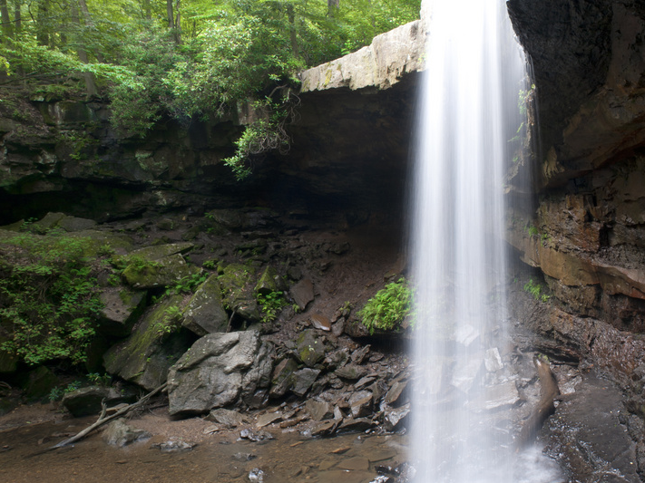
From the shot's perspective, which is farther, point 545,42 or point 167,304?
point 167,304

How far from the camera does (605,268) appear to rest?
7.02 metres

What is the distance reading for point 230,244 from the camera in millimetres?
15003

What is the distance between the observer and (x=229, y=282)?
42.9 feet

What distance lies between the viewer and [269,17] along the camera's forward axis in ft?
38.6

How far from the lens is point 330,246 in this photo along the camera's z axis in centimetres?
1511

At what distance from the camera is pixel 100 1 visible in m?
17.1

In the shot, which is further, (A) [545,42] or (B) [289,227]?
(B) [289,227]

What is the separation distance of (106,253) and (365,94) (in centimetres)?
749

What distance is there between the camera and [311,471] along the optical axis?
794 cm

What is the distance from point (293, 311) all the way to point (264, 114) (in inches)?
193

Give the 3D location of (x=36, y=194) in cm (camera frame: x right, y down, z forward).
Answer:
(-734, -122, 1500)

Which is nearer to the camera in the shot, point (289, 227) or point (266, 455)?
point (266, 455)

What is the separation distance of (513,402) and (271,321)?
6705 mm

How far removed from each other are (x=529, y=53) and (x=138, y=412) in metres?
9.66

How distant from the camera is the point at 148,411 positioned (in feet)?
35.8

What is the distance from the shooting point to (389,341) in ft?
38.4

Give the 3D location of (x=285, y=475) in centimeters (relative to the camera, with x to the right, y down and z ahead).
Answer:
(-47, 358, 792)

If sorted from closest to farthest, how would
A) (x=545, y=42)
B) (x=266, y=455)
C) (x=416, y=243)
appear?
(x=545, y=42)
(x=266, y=455)
(x=416, y=243)

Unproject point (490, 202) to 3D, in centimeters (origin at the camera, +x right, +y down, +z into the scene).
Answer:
(381, -85, 1090)

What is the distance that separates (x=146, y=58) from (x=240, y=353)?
8264 millimetres

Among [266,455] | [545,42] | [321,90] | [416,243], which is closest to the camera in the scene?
[545,42]

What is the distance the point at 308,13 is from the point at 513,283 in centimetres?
770
